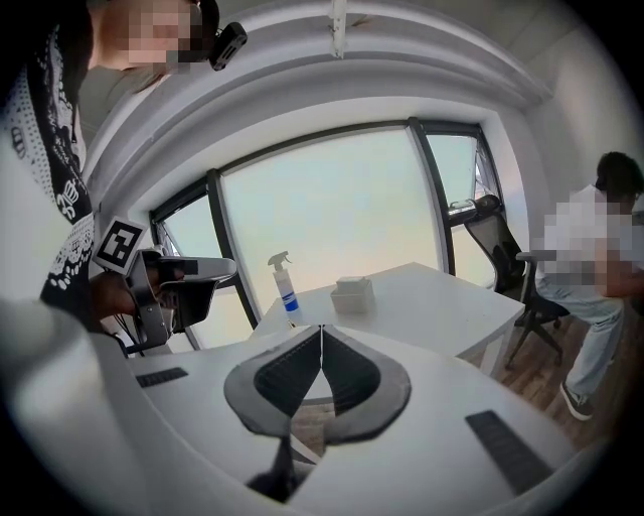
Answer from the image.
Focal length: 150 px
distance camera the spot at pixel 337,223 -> ~1081 mm
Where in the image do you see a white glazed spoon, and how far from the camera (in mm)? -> Not visible
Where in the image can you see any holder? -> 352,293
